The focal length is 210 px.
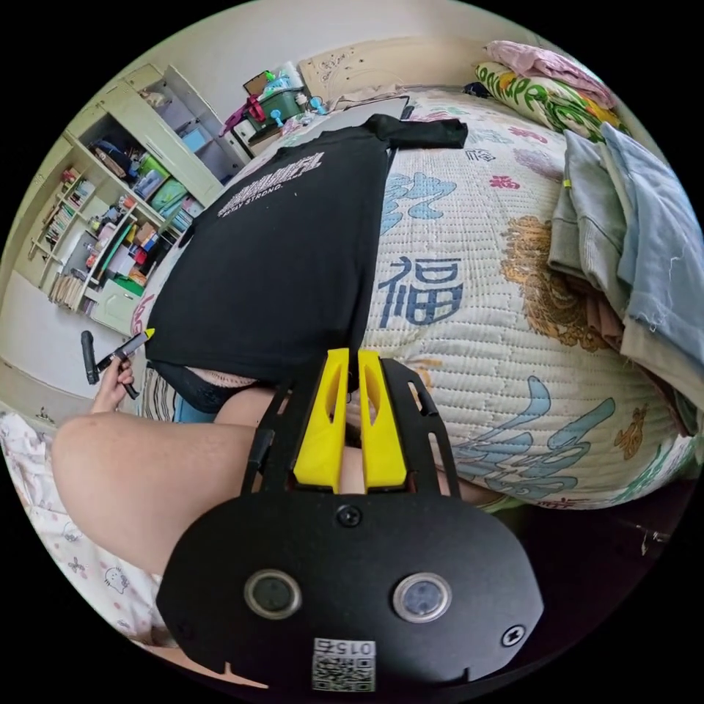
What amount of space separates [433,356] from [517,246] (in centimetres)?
20.3

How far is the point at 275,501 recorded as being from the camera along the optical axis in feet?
0.15

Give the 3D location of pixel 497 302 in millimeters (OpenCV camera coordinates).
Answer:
(156, -60, 186)

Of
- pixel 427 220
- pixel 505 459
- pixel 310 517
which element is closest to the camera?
pixel 310 517

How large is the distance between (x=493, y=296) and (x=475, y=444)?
0.16 meters

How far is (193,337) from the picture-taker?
33.4 centimetres

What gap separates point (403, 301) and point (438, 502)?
0.729 ft

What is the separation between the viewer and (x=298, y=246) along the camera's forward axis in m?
0.29

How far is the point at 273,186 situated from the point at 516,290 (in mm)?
655

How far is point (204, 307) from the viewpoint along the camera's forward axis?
345 mm

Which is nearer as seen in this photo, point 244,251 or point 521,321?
point 521,321

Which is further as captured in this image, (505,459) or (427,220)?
(427,220)

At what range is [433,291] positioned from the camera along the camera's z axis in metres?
0.23

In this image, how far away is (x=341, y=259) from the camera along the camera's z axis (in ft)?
0.84

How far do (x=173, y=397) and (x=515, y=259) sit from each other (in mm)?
1278

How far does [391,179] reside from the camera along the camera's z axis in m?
0.33

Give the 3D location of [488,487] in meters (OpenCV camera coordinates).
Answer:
(0.185, 0.176, 0.214)

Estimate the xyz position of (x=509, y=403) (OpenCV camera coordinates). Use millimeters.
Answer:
(158, 45, 171)

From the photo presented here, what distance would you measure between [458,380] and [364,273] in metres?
0.16

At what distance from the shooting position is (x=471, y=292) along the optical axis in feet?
0.67

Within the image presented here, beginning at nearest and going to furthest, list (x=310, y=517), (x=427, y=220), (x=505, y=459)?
(x=310, y=517)
(x=505, y=459)
(x=427, y=220)

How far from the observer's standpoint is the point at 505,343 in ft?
0.60

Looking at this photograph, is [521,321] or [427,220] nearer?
[521,321]
